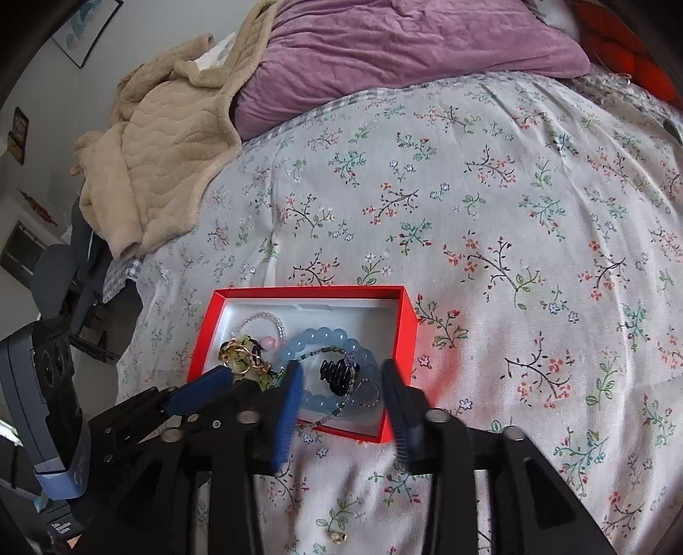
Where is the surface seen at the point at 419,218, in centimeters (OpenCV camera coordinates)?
(7.2, -7.7, 23.2)

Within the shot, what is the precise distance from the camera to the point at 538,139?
0.604 ft

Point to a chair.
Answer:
(64, 273)

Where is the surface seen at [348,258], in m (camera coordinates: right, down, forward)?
(0.006, -0.040, 0.249)

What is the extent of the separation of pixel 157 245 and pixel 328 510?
597 mm

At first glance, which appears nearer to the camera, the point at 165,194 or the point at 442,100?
the point at 442,100

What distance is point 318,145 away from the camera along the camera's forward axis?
31.0 centimetres

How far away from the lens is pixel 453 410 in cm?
15.5

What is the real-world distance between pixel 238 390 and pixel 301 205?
0.230m

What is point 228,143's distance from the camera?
0.476 m

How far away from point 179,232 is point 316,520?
49.5 centimetres

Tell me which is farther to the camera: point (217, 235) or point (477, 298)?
point (217, 235)

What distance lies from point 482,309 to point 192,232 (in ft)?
1.490

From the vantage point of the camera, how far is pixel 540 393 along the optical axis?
130 millimetres

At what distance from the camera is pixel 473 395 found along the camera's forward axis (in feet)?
0.503

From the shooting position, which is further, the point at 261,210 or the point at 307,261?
the point at 261,210

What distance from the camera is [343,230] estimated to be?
271 mm

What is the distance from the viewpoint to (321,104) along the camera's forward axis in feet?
1.367

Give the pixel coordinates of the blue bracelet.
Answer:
(318,337)
